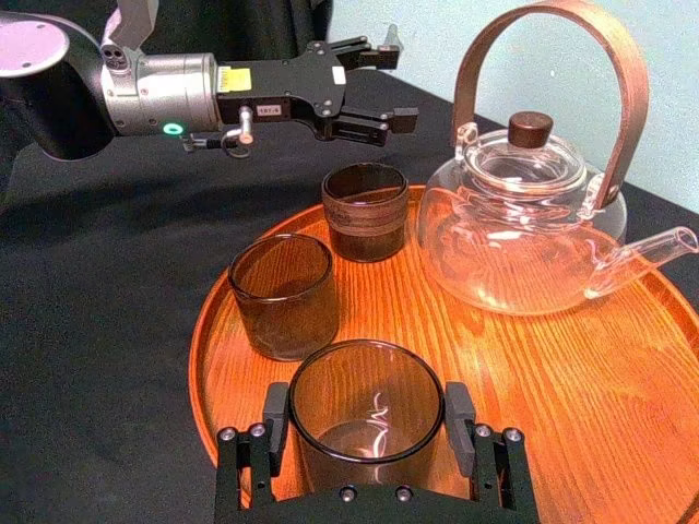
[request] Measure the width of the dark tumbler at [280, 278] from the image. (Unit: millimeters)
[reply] It's about 62 millimeters across.
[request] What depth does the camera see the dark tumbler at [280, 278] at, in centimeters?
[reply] 32.3 centimeters, roughly.
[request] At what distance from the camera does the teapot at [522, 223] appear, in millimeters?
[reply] About 269 millimeters.
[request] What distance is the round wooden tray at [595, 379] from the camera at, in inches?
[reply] It's 10.2 inches away.
